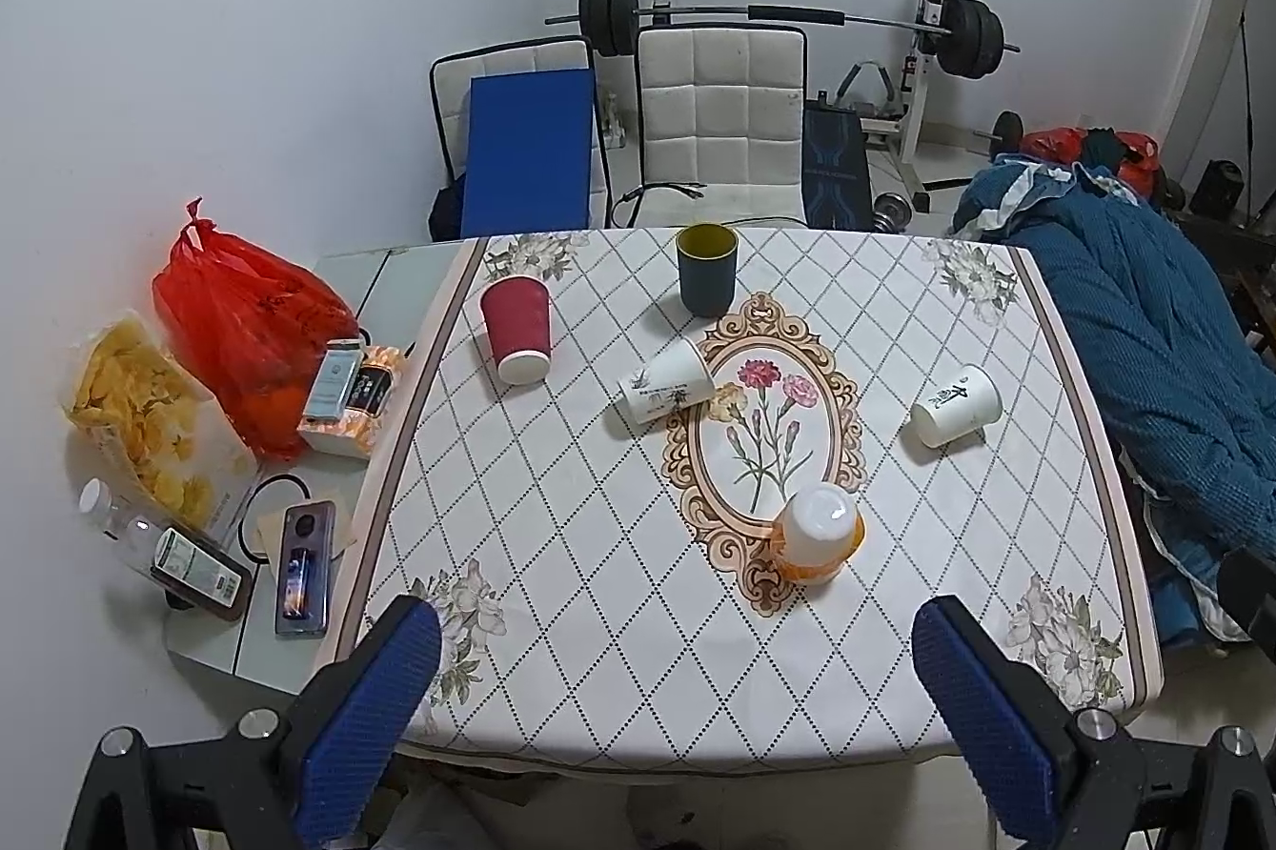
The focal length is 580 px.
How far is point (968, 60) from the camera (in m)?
1.578
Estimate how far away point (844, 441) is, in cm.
61.8
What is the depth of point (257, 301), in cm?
56.5
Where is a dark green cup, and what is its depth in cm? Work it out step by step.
Position in the image: (708, 248)
Edges: (706, 223), (706, 317)
Apparent size = 317 - 223 = 94 px
Real size ~ 11.7 cm
Depth = focal length * real size / apparent size = 580 * 11.7 / 94 = 72.2 cm
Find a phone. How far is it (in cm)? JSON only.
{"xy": [312, 523], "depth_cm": 57.8}
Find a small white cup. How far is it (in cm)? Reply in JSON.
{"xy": [952, 407], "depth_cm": 56.9}
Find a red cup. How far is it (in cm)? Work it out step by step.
Position in the image: (513, 304)
Edges: (489, 337), (549, 322)
Apparent size = sqrt((549 - 489)**2 + (337 - 322)**2) = 62 px
Real size ~ 7.2 cm
Depth = focal length * real size / apparent size = 580 * 7.2 / 62 = 67.4 cm
